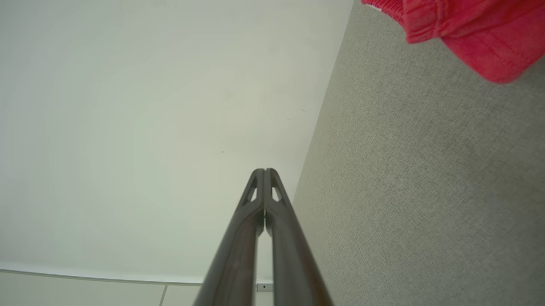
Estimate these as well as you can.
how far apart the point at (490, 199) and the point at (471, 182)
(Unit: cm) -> 1.5
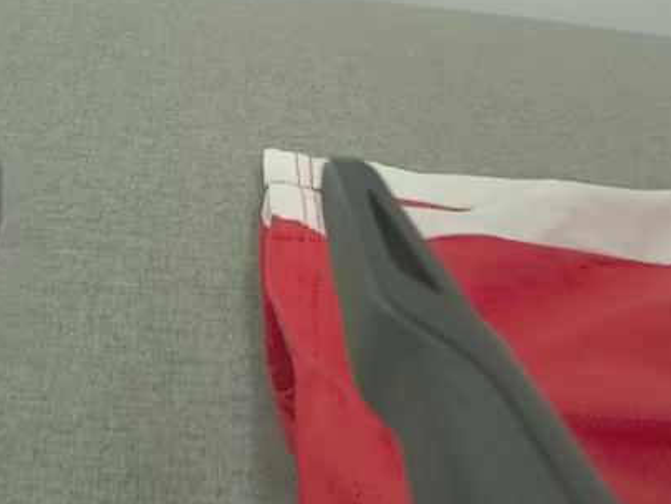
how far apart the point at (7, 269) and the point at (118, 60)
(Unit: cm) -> 13.6
